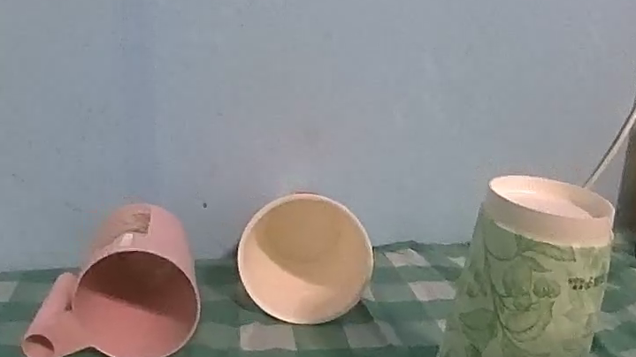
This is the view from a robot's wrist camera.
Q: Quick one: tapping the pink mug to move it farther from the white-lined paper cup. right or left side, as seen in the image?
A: Right.
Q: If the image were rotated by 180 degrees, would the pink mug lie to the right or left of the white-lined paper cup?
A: Right.
